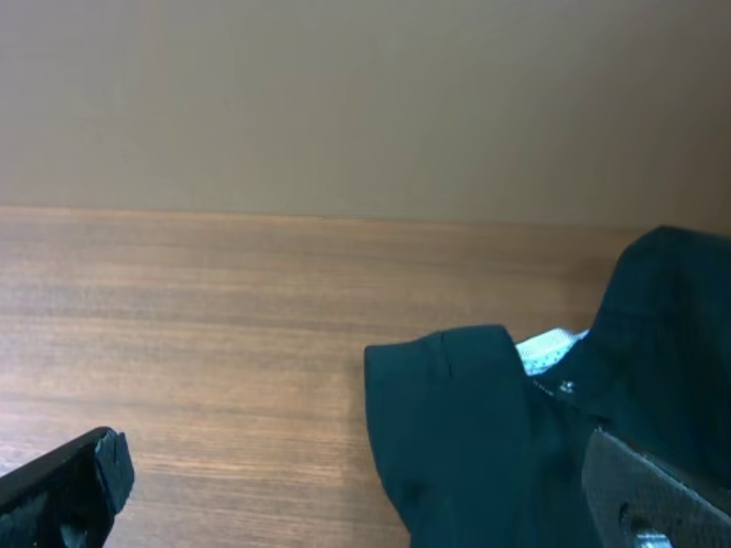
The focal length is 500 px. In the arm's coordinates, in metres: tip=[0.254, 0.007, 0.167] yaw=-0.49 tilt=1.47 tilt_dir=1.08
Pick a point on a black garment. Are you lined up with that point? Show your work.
Black garment: at (705, 370)
Spot straight below the gripper: below the picture
Error right in the picture ~ 0.224 m
Error up in the picture ~ 0.175 m
Picture right, in the arm's axes = (cos(yaw), sin(yaw)) = (cos(-0.49), sin(-0.49)) = (0.882, -0.471)
Picture up, in the arm's axes = (-sin(yaw), cos(yaw)) = (0.471, 0.882)
Move = error right * picture right + error up * picture up = 0.224 * (0.882, -0.471) + 0.175 * (0.471, 0.882) = (0.280, 0.049) m
New position = tip + move = (0.254, 0.007) + (0.280, 0.049) = (0.534, 0.056) m
Distance to move = sqrt(0.280**2 + 0.049**2) = 0.284 m
Lined up (within 0.02 m)? 0.284 >= 0.02, so no
